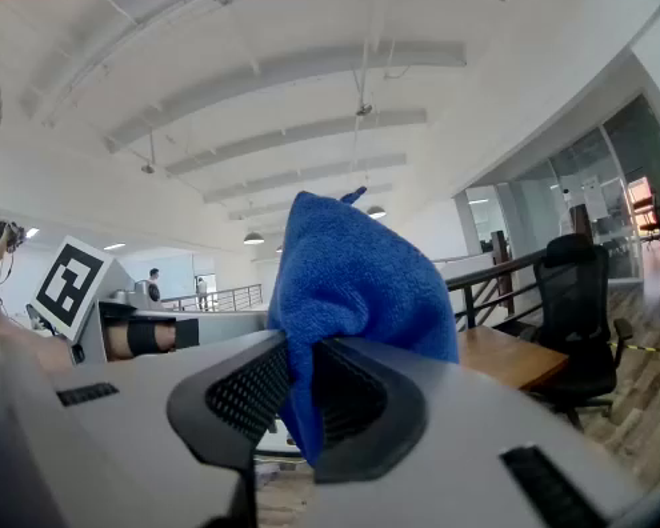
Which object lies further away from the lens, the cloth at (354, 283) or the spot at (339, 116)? The spot at (339, 116).
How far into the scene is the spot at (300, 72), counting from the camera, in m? 1.8 m.
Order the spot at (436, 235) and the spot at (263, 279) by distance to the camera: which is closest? The spot at (436, 235).
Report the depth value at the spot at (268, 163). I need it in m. 4.0 m.
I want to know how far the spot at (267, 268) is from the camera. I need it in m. 8.8 m.
